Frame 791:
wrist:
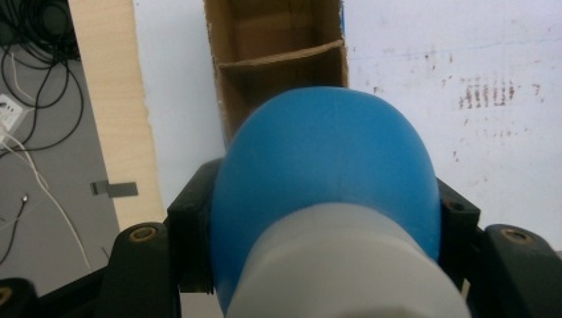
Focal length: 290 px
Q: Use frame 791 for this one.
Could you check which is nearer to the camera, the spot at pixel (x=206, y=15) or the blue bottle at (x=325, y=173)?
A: the blue bottle at (x=325, y=173)
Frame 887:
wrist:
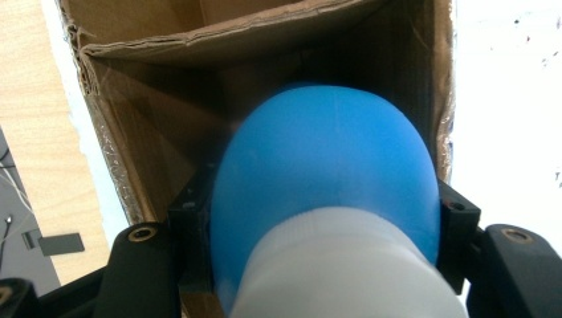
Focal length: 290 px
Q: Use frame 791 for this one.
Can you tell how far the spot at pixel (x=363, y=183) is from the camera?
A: 7.1 cm
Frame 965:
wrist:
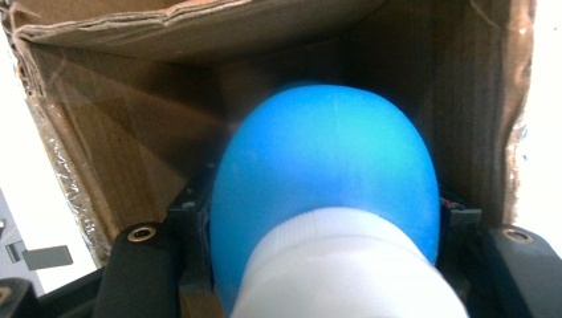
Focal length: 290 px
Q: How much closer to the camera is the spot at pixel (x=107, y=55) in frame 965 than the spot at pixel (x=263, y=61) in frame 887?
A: 14.7 cm
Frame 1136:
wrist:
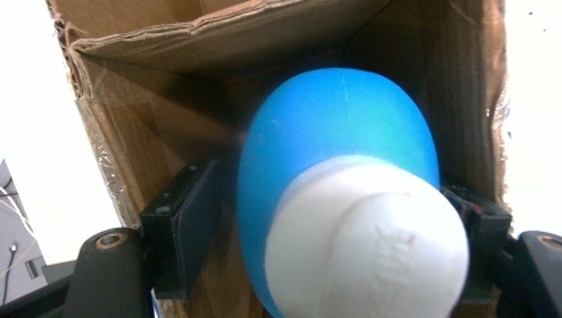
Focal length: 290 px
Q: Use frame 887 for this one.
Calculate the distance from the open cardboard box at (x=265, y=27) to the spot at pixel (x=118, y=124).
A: 5.3 cm
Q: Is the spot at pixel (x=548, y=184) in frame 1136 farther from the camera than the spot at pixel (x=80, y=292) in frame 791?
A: yes
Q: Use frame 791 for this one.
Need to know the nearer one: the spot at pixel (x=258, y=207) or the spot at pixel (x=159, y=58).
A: the spot at pixel (x=258, y=207)
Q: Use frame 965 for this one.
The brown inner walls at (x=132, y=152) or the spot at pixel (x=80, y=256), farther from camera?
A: the spot at pixel (x=80, y=256)
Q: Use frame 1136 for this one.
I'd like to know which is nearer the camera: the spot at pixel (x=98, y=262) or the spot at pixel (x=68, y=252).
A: the spot at pixel (x=98, y=262)
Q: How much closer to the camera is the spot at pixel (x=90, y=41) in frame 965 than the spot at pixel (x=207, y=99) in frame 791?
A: 33.0 cm
